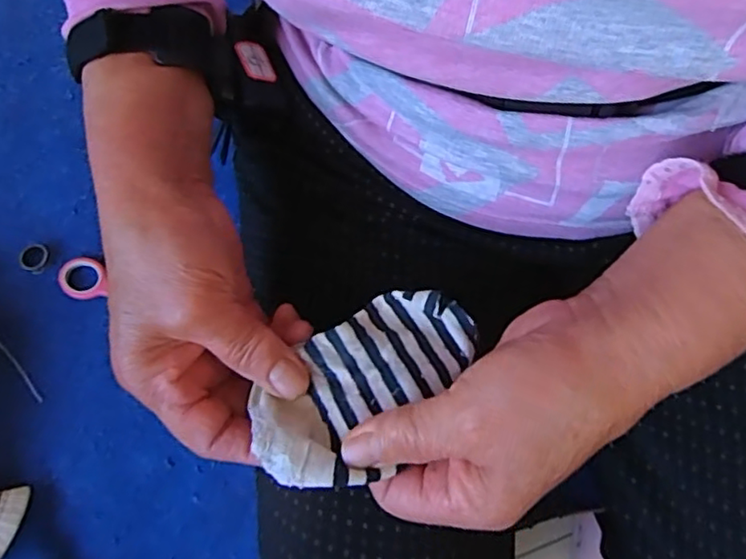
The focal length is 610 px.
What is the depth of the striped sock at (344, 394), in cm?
26.4
